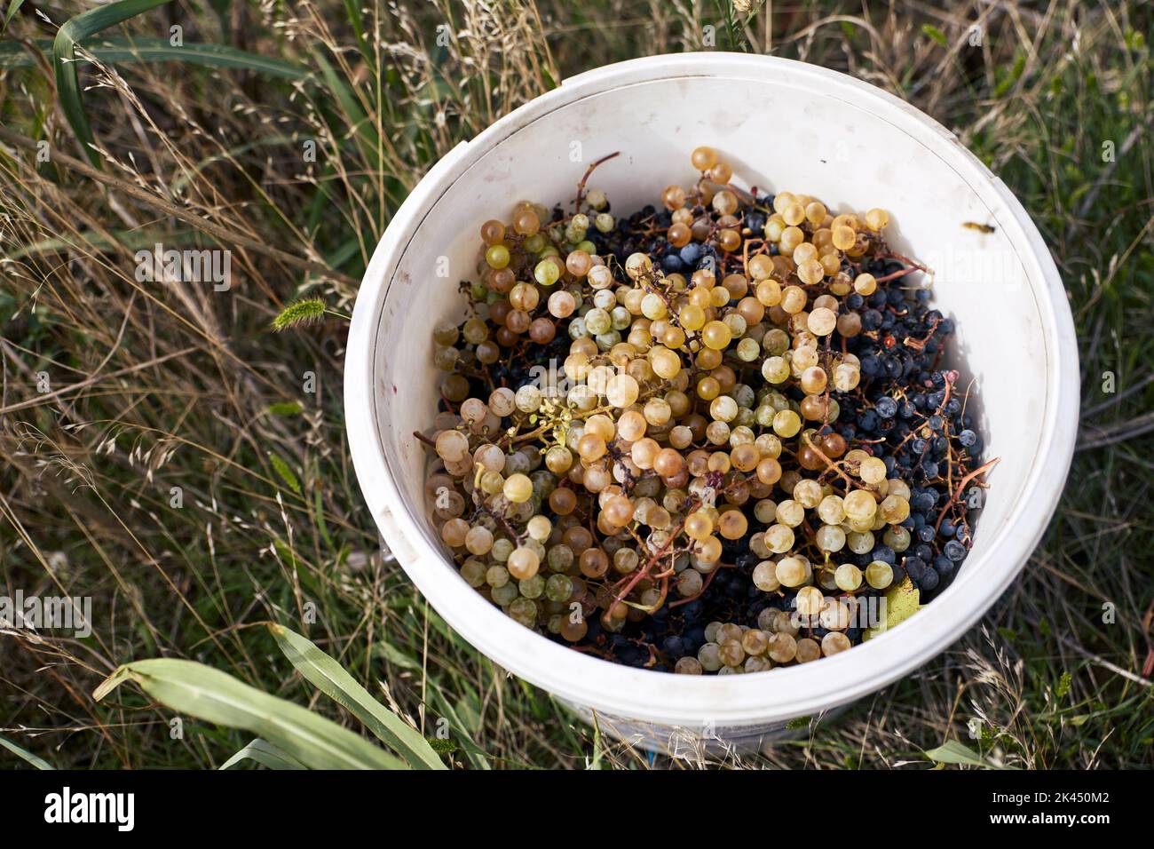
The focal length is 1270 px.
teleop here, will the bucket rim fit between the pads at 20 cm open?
No.
